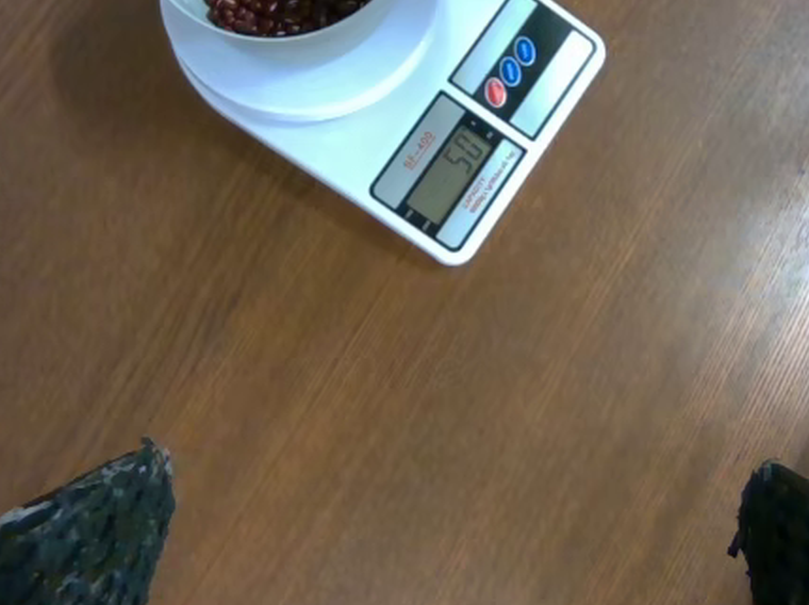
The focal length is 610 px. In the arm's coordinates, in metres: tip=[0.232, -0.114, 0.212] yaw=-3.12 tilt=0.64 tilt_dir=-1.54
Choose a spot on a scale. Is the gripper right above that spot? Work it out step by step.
Scale: pixel (417, 108)
Where the gripper would land: (464, 419)
Offset right in the picture ≈ -0.027 m
Offset up in the picture ≈ 0.158 m
Picture right, in the arm's axes = (cos(yaw), sin(yaw)) = (cos(-3.12), sin(-3.12)) = (-1.000, -0.022)
Picture up, in the arm's axes = (-sin(yaw), cos(yaw)) = (0.022, -1.000)
Move = offset right * picture right + offset up * picture up = -0.027 * (-1.000, -0.022) + 0.158 * (0.022, -1.000) = (0.030, -0.157) m
Goal = tip + move = (0.232, -0.114) + (0.030, -0.157) = (0.262, -0.271) m
Length of the move = sqrt(0.030^2 + (-0.157)^2) = 0.160 m
Lined up (within 0.02 m)? 0.160 >= 0.02, so no
